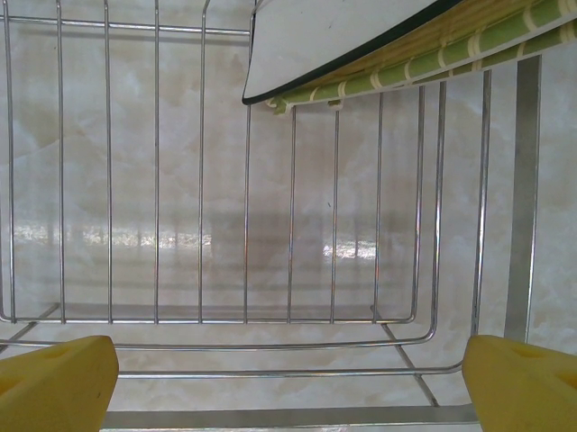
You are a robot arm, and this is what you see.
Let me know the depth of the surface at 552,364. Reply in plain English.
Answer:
In camera coordinates, the surface at 552,364 has a depth of 73 mm.
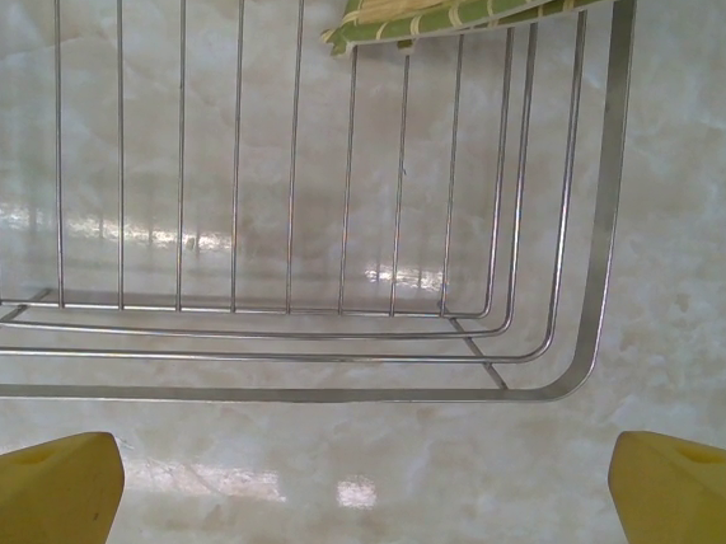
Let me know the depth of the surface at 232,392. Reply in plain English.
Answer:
In camera coordinates, the surface at 232,392 has a depth of 202 mm.
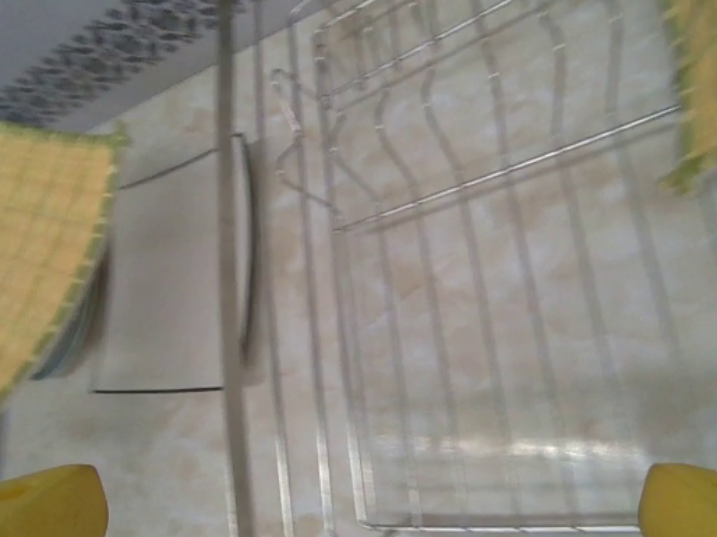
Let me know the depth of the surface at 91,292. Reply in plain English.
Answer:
In camera coordinates, the surface at 91,292 has a depth of 599 mm.
